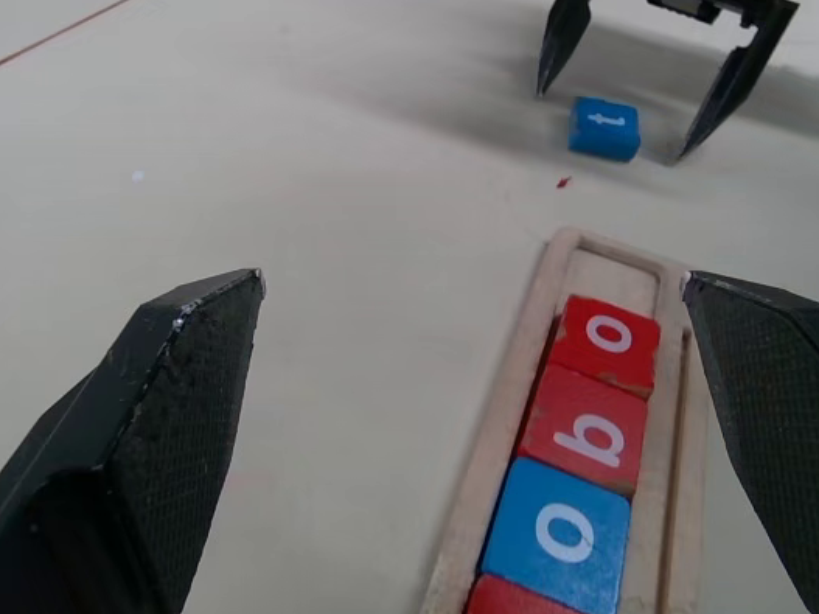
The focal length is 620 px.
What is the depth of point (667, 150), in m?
0.286
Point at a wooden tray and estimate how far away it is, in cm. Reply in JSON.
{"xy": [585, 265], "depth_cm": 22.7}
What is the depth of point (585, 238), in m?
0.234
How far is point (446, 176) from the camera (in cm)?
25.4
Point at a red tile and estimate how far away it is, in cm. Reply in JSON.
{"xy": [606, 342], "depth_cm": 19.3}
